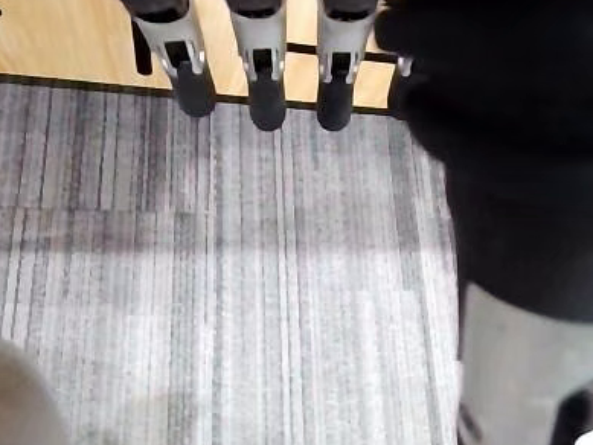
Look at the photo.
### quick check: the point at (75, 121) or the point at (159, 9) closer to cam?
the point at (159, 9)

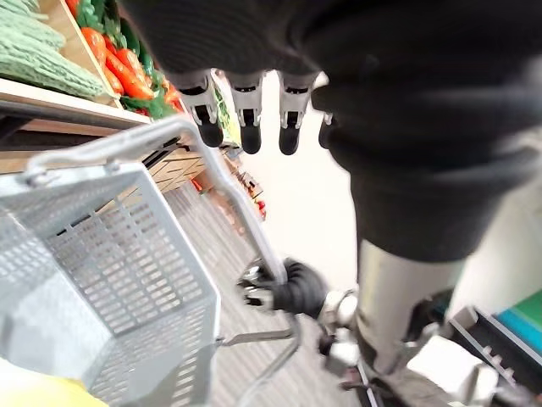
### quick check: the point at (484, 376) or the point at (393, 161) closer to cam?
the point at (393, 161)

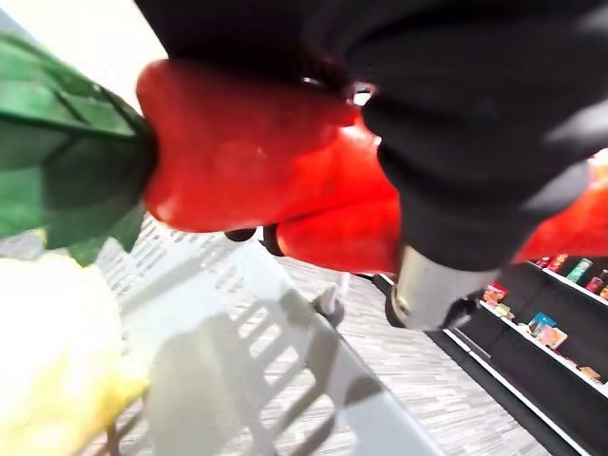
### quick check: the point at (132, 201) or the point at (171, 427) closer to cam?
the point at (132, 201)

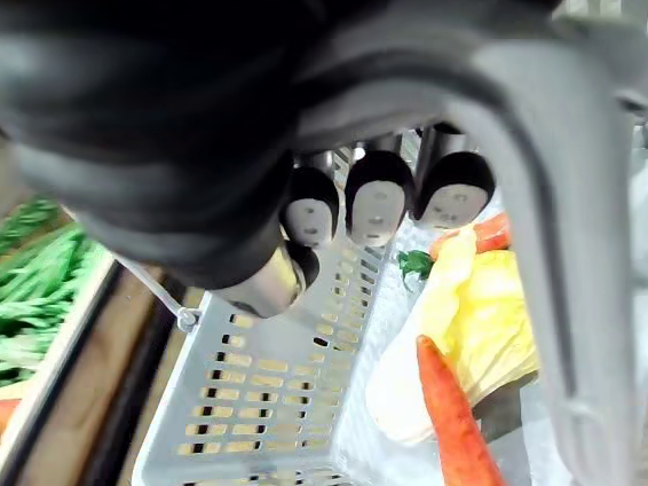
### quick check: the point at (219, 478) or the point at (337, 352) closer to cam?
the point at (219, 478)

